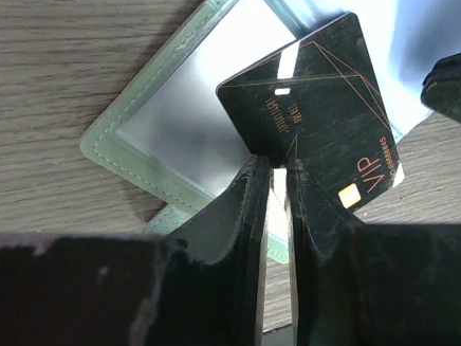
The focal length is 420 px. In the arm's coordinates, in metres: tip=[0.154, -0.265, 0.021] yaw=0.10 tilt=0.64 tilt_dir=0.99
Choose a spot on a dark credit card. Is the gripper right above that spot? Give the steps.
Dark credit card: pixel (309, 104)
Going straight down, the gripper lands at: (265, 156)
Offset right in the picture ≈ 0.013 m
Offset up in the picture ≈ 0.022 m
Picture right, in the arm's axes = (cos(yaw), sin(yaw)) = (cos(0.10), sin(0.10)) = (0.995, 0.100)
Picture up, in the arm's axes = (-sin(yaw), cos(yaw)) = (-0.100, 0.995)
Move = offset right × picture right + offset up × picture up = 0.013 × (0.995, 0.100) + 0.022 × (-0.100, 0.995) = (0.011, 0.023) m
New position = tip + move = (0.154, -0.265) + (0.011, 0.023) = (0.165, -0.242) m
Distance to move = √(0.011² + 0.023²) = 0.025 m
Lined up (within 0.02 m)? 0.025 ≥ 0.02, so no
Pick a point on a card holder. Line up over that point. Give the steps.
Card holder: pixel (132, 141)
Going straight down, the gripper lands at: (265, 156)
Offset right in the picture ≈ -0.047 m
Offset up in the picture ≈ 0.016 m
Picture right, in the arm's axes = (cos(yaw), sin(yaw)) = (cos(0.10), sin(0.10)) = (0.995, 0.100)
Picture up, in the arm's axes = (-sin(yaw), cos(yaw)) = (-0.100, 0.995)
Move = offset right × picture right + offset up × picture up = -0.047 × (0.995, 0.100) + 0.016 × (-0.100, 0.995) = (-0.048, 0.011) m
New position = tip + move = (0.154, -0.265) + (-0.048, 0.011) = (0.106, -0.254) m
Distance to move = √((-0.048)² + 0.011²) = 0.049 m
Lined up already (within 0.02 m)? 0.049 ≥ 0.02, so no
